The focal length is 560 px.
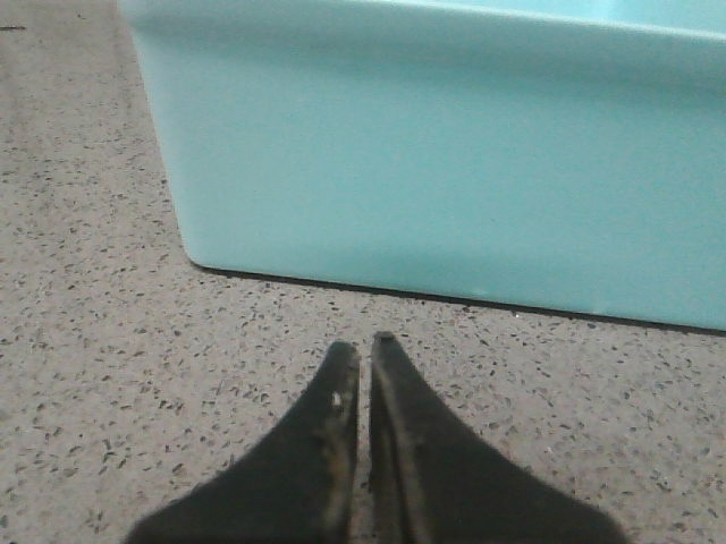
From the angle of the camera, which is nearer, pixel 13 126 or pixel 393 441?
pixel 393 441

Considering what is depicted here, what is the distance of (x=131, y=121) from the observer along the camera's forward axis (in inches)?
12.29

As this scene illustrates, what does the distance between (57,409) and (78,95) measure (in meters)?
0.241

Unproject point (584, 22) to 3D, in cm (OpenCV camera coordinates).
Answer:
(5.4, -5.5, 13.8)

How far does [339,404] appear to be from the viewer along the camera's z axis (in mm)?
85

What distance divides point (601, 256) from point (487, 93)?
6.8cm

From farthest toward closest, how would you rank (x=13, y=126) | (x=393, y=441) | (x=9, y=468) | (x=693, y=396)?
(x=13, y=126) > (x=693, y=396) > (x=9, y=468) > (x=393, y=441)

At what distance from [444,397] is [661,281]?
0.082 metres

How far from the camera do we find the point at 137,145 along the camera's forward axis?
0.290 m

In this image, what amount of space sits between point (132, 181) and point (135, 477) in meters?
0.155

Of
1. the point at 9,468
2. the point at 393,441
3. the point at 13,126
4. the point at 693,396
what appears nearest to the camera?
the point at 393,441

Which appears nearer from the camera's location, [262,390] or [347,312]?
[262,390]

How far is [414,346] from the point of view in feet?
0.613

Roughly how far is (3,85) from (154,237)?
19.9 centimetres

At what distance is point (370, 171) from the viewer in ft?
0.555

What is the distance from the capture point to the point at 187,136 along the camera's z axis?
0.551 ft

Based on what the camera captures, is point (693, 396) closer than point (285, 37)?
No

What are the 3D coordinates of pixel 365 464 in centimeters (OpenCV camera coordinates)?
(0.1, 5.7, 14.8)

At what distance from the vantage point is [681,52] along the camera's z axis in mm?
139

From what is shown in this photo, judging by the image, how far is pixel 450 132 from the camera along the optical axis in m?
0.159

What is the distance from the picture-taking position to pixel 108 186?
0.254 m

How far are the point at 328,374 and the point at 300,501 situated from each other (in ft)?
0.125

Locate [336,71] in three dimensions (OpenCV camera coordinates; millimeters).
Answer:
(-7, -48, 151)
